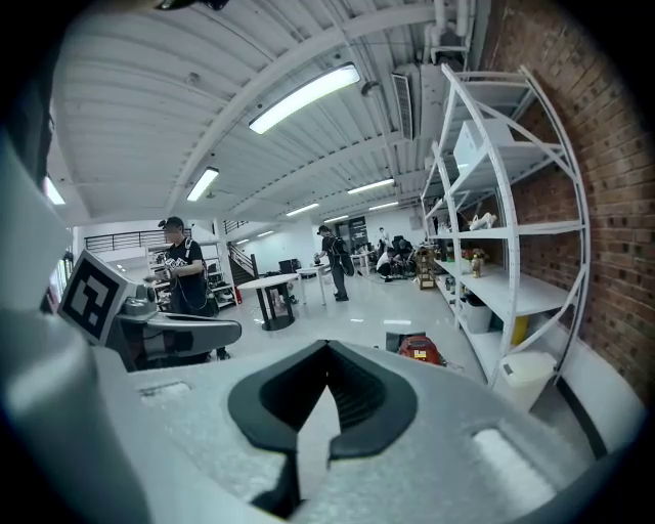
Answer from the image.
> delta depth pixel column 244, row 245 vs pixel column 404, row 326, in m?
3.54
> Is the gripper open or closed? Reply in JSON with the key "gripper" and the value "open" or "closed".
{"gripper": "open"}
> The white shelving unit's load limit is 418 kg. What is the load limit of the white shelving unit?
The white shelving unit's load limit is 418 kg.
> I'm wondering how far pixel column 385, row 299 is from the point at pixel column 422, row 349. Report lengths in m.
2.02
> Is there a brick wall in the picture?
Yes, there is a brick wall on the right side.
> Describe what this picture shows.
A fisheye view past a gripper shows a large, bright indoor space with people standing around, white tables, a tall white shelving unit and a brick wall.
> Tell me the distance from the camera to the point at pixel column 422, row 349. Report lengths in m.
0.70
